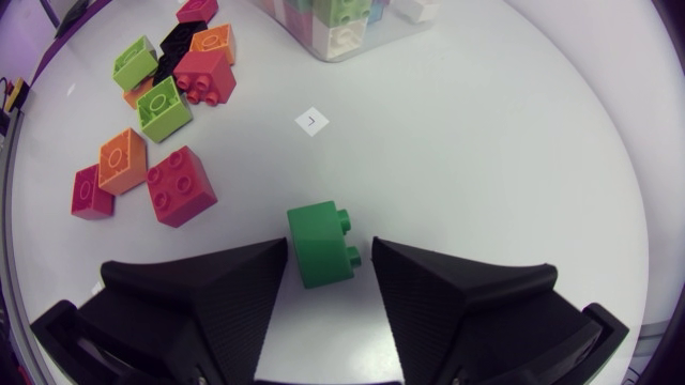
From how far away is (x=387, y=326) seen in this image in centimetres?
10.6

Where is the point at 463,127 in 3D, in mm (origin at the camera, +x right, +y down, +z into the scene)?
(92, -37, 150)

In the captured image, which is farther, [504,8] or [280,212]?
[504,8]

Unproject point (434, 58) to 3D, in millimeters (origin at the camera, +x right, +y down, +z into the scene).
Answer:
(85, -103, 174)

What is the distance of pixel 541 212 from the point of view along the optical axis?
0.132 m

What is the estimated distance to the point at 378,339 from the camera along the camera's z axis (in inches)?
4.08

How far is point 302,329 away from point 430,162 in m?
0.119

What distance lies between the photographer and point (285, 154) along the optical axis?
0.446ft

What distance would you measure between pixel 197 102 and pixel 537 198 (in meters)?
0.256

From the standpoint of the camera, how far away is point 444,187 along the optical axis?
0.134 m

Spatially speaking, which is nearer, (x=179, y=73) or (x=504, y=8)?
(x=179, y=73)

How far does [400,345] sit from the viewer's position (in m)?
0.077

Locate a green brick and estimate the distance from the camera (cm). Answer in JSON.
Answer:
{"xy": [319, 248], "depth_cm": 8.9}

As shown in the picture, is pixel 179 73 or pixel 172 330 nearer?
pixel 172 330

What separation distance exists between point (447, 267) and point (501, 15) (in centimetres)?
39.2

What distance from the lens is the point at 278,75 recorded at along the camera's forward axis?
6.17 inches

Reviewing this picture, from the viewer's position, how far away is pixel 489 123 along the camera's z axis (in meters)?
0.154
